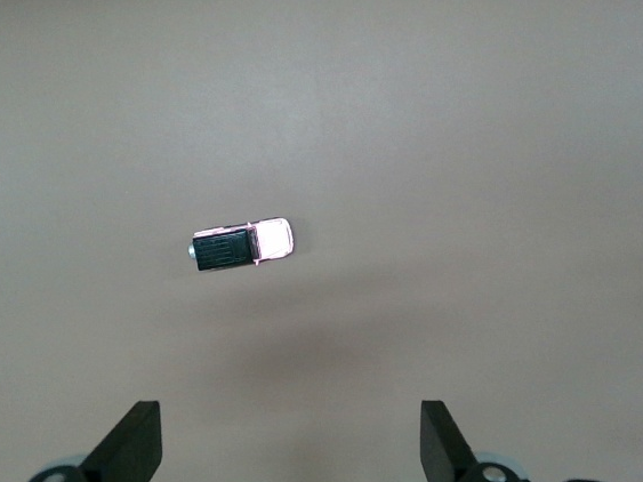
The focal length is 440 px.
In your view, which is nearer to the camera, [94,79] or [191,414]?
[94,79]

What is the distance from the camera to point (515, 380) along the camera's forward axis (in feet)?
2.08

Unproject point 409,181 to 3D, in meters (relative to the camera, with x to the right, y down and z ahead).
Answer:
(0.118, -0.080, 0.595)

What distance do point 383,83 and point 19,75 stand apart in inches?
18.42

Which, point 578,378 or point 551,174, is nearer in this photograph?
point 551,174

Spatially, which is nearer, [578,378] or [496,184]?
[496,184]

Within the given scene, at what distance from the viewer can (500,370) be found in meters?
0.63

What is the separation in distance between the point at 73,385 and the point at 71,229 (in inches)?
8.73

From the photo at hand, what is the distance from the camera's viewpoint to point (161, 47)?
56.3 cm

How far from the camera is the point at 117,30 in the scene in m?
0.56

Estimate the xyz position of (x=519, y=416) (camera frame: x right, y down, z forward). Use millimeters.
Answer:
(289, 256, 643)

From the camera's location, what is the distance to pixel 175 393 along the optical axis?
2.043ft

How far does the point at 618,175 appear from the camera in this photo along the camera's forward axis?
602 mm

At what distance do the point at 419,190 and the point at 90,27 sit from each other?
0.47m

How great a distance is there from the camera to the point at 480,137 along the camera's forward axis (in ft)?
1.94

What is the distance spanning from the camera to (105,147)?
0.58m

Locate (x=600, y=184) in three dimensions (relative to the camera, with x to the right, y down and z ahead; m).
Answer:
(0.382, -0.077, 0.603)

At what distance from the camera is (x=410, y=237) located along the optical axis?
0.60m

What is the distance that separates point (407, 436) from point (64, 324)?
51.0 cm

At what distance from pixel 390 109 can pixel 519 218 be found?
23.2 centimetres

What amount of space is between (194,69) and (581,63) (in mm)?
508
